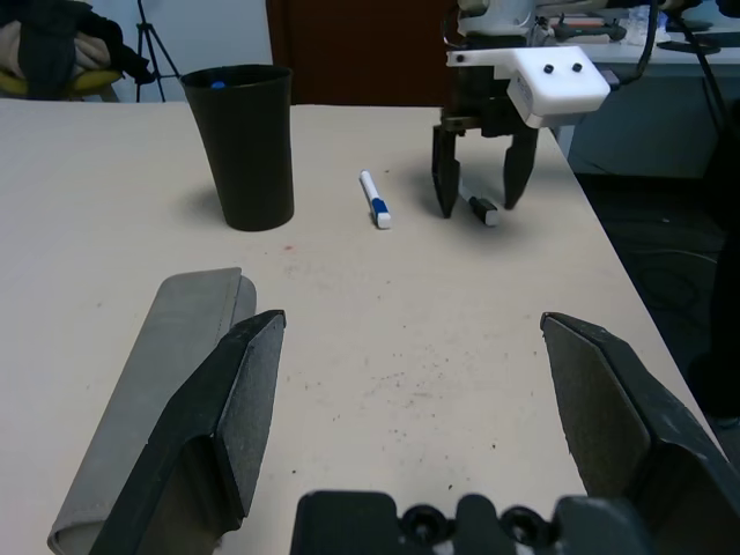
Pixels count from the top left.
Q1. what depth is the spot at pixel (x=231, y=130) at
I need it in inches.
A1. 12.5 inches

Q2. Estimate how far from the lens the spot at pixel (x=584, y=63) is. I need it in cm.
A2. 27.1 centimeters

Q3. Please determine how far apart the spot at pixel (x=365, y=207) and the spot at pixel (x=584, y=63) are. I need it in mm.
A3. 200 millimeters

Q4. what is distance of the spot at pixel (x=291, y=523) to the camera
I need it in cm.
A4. 17.9 centimeters

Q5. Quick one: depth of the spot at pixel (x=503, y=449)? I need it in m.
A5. 0.203 meters

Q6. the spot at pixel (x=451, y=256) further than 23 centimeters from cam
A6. Yes

